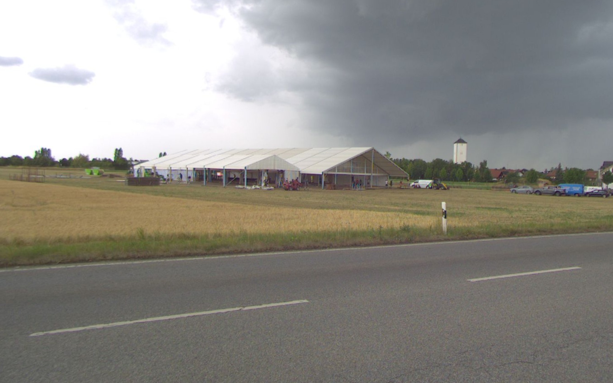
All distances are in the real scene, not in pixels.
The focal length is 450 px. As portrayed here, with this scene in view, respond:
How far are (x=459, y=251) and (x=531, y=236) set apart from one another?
4.28 m

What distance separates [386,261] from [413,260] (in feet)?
1.96

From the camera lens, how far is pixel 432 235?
12.5 meters

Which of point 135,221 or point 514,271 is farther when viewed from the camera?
point 135,221

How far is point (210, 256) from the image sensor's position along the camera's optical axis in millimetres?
8769

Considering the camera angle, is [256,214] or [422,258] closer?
[422,258]

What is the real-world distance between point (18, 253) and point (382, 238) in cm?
791

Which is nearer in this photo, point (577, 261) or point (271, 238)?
point (577, 261)

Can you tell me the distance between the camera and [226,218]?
16407 millimetres

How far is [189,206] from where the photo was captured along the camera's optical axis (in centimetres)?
2235

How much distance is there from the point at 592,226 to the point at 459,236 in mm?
7204

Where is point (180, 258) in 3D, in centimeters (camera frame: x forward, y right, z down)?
(855, -237, 121)

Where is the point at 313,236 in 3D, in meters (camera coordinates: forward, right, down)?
(11.13, 0.18, 1.08)

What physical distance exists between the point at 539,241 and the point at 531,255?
269cm

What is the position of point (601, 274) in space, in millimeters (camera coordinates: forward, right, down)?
(7470, 5020, 1359)

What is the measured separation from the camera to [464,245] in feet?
35.7

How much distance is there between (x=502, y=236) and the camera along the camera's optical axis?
12897mm

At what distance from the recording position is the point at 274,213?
62.8 ft

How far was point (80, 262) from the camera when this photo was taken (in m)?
8.00

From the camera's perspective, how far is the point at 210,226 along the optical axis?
1334 cm

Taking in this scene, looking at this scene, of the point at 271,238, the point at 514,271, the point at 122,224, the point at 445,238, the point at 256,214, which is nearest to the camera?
the point at 514,271

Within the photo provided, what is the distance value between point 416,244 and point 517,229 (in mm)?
5441

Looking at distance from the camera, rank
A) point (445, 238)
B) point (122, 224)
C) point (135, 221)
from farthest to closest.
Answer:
point (135, 221) > point (122, 224) > point (445, 238)
